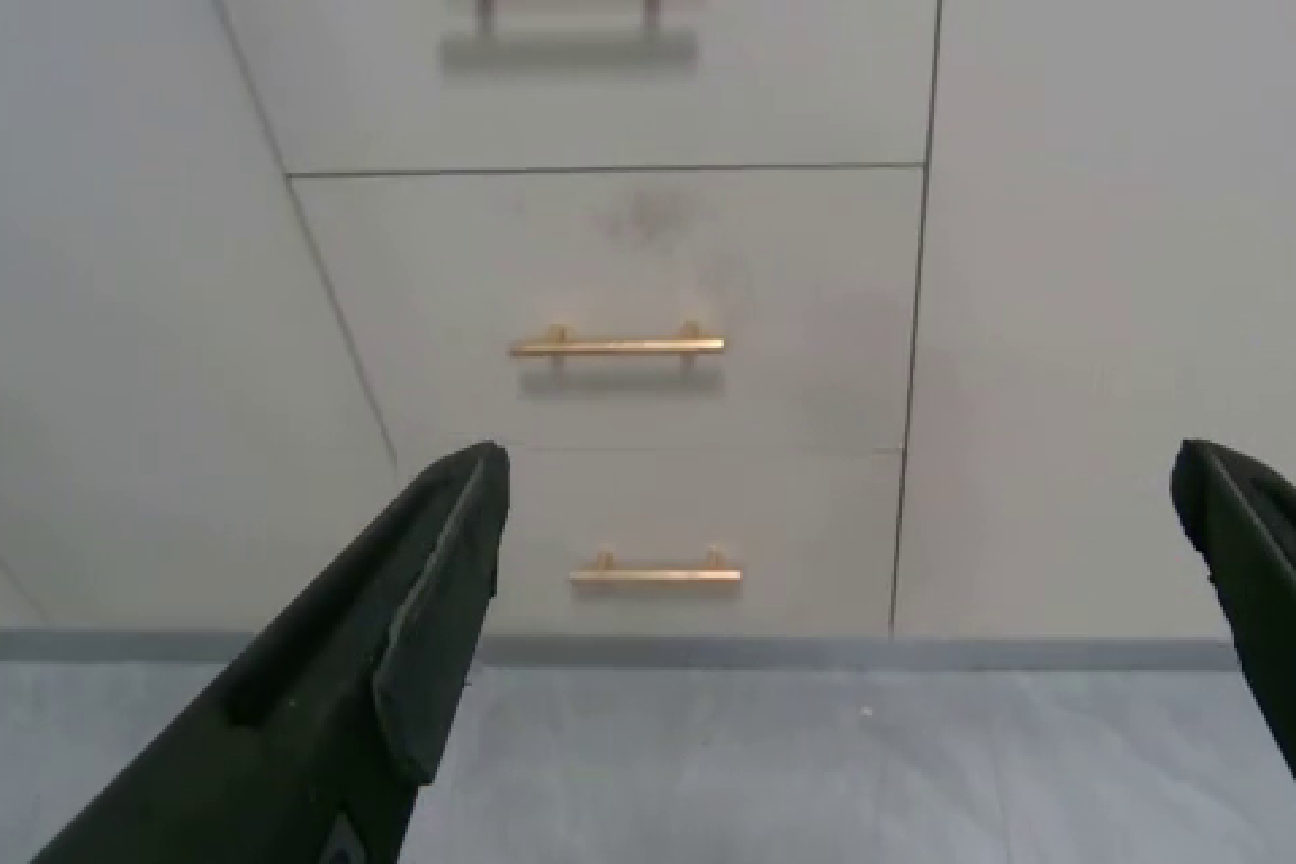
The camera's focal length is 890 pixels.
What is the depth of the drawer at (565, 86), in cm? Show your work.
Physical size ~ 40.9 cm
Edge pixels: (255, 86), (927, 86)
Apparent size = 927 - 255 = 672 px
Distance = focal length * physical size / apparent size = 890 * 40.9 / 672 = 54.2 cm
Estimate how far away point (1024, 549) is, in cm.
80.4
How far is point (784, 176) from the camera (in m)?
0.571
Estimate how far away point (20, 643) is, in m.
0.945
